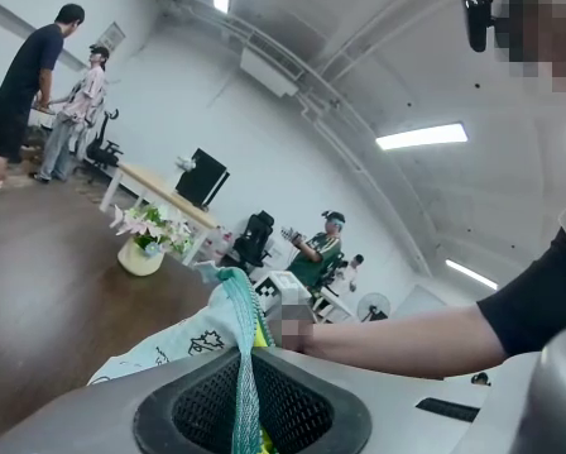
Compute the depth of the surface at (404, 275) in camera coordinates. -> ~502.0 cm
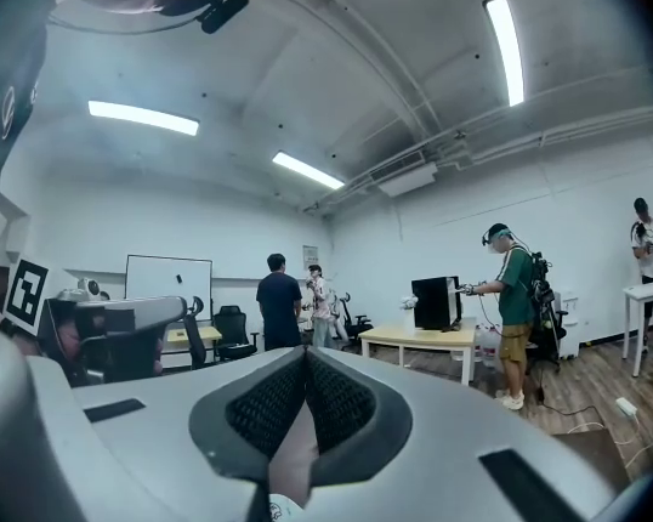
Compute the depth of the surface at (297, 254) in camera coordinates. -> ~389.6 cm
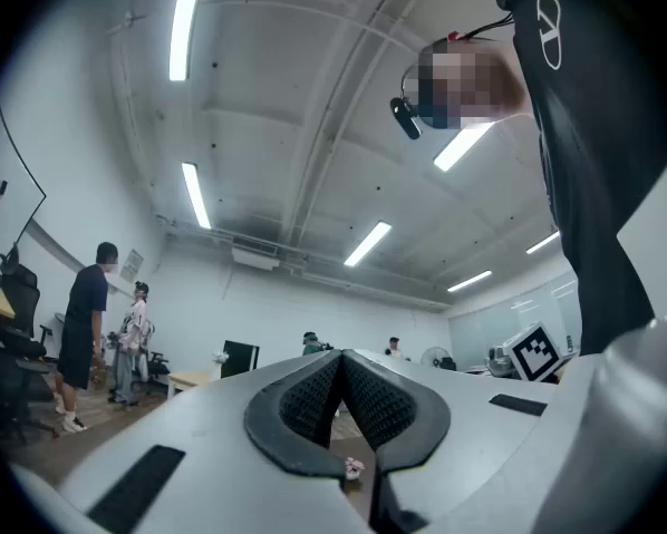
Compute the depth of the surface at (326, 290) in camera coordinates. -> ~413.0 cm
